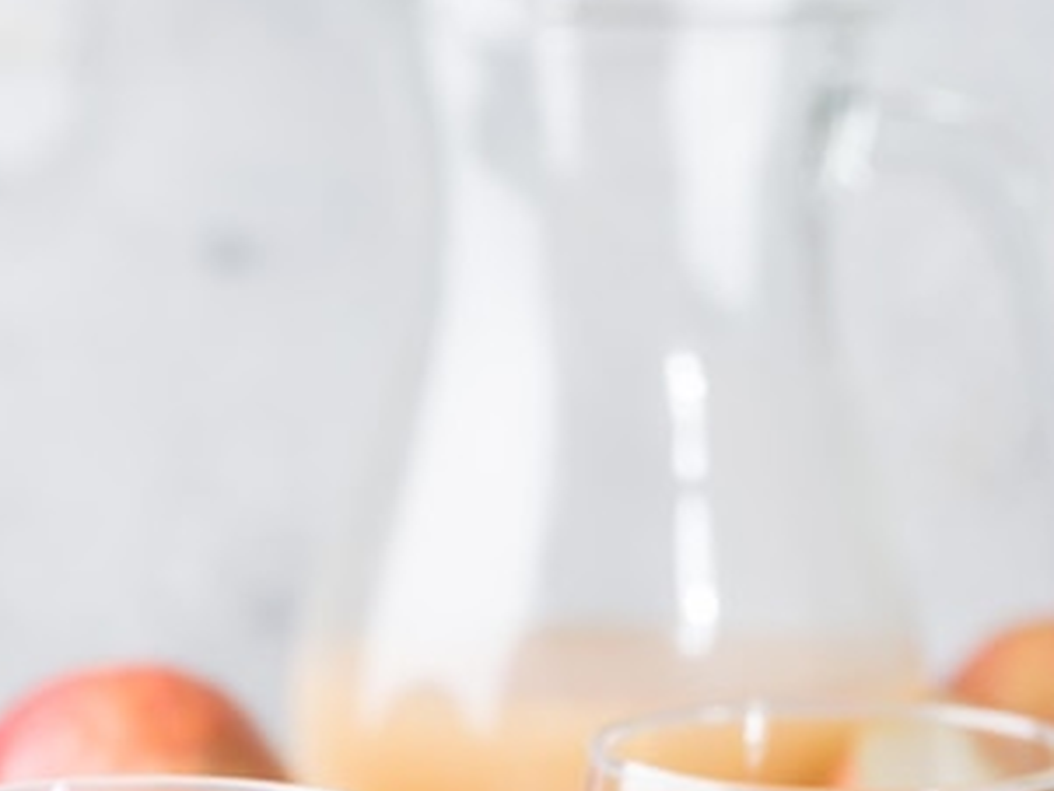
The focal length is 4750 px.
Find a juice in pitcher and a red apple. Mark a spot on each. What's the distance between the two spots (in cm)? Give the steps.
Juice in pitcher: pixel (541, 743), depth ≈ 91.3 cm
Red apple: pixel (120, 747), depth ≈ 89.7 cm
Difference across the image ≈ 8.0 cm
Depth difference = 91.3 - 89.7 = 1.6 cm
Straight-line distance = sqrt(difference across the image^2 + depth difference^2) = sqrt(8.0^2 + 1.6^2) = 8.2 cm
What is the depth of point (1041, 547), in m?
1.13
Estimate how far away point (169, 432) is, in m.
1.11
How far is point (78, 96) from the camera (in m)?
1.10
